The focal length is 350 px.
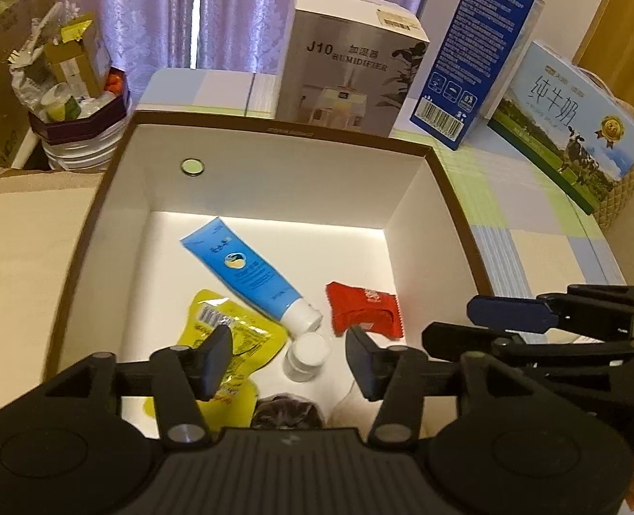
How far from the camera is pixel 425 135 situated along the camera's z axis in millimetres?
508

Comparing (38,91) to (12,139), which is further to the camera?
(12,139)

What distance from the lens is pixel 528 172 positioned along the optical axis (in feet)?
1.772

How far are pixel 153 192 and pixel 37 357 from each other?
0.410 m

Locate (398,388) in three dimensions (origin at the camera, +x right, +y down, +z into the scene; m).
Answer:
(0.020, 0.032, 0.080)

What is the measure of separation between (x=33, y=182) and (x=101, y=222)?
68.5 cm

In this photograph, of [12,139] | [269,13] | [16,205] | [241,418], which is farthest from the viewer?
[269,13]

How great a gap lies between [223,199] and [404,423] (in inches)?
11.01

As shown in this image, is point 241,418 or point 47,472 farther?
point 241,418

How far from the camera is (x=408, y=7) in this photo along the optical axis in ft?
3.565

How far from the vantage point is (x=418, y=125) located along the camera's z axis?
51.7 centimetres

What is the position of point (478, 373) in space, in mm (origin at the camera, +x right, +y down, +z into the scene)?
(43, 30, 83)

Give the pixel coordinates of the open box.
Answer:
(450, 193)

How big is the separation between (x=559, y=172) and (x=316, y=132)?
54.0 cm

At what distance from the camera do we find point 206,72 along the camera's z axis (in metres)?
0.476

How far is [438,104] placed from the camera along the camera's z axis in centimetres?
47.4

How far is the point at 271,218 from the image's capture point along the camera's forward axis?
0.338 meters

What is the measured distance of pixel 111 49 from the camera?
1084 mm

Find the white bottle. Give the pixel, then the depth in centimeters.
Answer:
(307, 356), 22.9 centimeters
